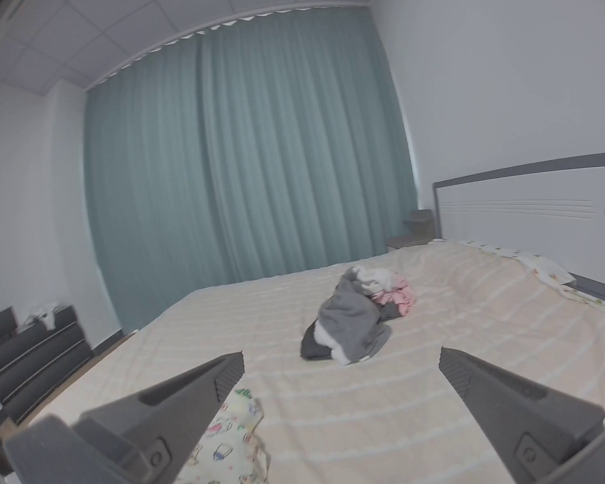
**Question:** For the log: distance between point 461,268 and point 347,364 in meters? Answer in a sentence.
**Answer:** From point 461,268 to point 347,364 it is 0.55 metres.

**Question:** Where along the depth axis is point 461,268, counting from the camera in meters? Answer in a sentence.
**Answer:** The distance between the camera and point 461,268 comes out to 0.64 metres.

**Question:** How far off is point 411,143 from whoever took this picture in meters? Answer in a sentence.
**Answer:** The depth of point 411,143 is 1.58 metres.

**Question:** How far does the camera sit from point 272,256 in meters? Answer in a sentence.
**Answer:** In camera coordinates, point 272,256 has a depth of 1.76 metres.

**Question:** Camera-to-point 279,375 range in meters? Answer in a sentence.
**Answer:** From where the picture was taken, point 279,375 is about 0.49 metres away.

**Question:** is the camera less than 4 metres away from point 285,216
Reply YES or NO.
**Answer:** YES.

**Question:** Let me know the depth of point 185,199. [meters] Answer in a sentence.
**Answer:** Point 185,199 sits 1.73 metres from the camera.

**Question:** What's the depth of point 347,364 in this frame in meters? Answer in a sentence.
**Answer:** From the viewpoint of this photo, point 347,364 is 0.47 metres away.

